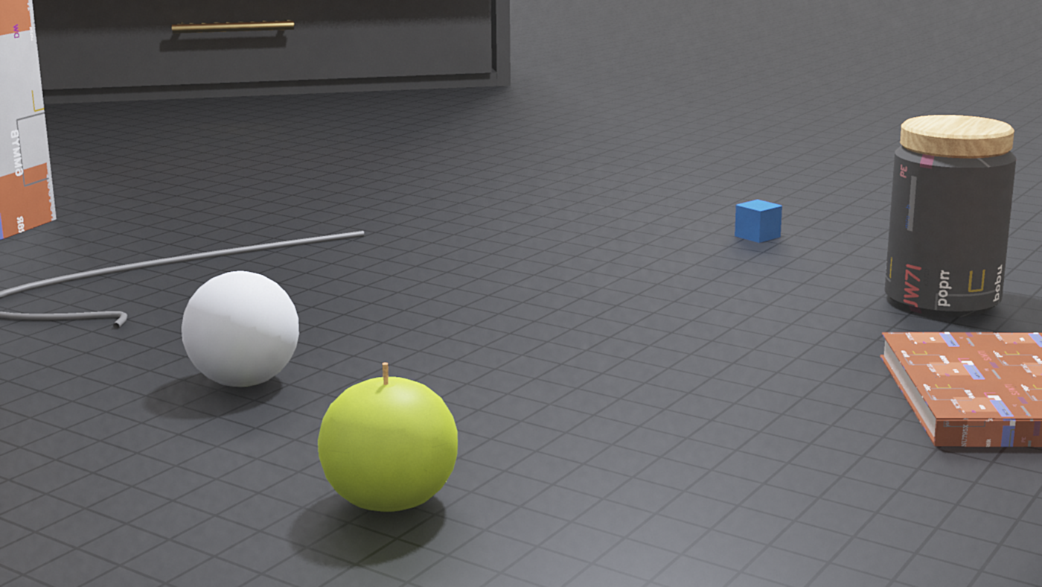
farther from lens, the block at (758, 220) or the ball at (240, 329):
The block.
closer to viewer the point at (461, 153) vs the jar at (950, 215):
The jar at (950, 215).
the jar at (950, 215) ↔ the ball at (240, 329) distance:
0.455 metres.
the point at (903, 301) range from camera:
0.946 metres.
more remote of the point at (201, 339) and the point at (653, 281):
The point at (653, 281).
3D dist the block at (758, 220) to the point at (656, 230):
0.086 metres.
